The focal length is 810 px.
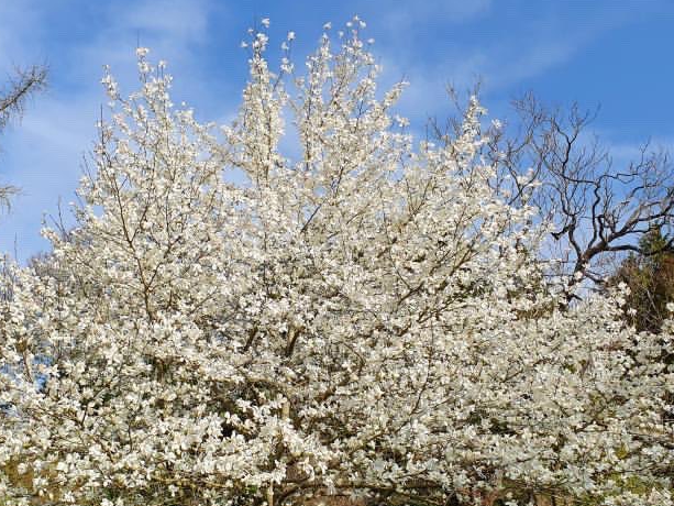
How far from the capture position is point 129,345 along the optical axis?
6.88 metres

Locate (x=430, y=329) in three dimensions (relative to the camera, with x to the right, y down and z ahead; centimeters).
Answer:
(87, 72, 759)

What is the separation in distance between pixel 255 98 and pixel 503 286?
12.1 feet

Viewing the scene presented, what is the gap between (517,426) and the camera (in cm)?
770

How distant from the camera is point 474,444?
7.32m

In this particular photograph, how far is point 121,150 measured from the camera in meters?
8.61

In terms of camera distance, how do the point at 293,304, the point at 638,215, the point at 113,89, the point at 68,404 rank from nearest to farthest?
the point at 68,404, the point at 293,304, the point at 113,89, the point at 638,215

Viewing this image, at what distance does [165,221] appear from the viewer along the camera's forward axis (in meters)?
7.80

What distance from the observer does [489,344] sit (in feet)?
26.7

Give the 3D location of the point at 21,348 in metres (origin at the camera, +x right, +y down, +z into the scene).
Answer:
(-3.19, 0.96, 7.99)

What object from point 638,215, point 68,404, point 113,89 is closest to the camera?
point 68,404

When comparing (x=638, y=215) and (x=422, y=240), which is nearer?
(x=422, y=240)

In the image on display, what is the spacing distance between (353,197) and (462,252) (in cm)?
131

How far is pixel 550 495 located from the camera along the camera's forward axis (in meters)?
8.17

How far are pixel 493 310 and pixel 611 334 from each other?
7.84 feet

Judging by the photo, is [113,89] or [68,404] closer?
[68,404]

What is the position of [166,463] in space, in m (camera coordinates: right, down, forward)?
(-1.41, 1.74, 6.54)

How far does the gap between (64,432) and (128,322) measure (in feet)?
3.93

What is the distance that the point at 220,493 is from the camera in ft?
22.6

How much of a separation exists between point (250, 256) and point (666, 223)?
1543 centimetres

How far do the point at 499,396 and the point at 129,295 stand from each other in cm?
358

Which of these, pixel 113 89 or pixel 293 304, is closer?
pixel 293 304

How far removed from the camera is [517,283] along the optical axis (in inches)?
413
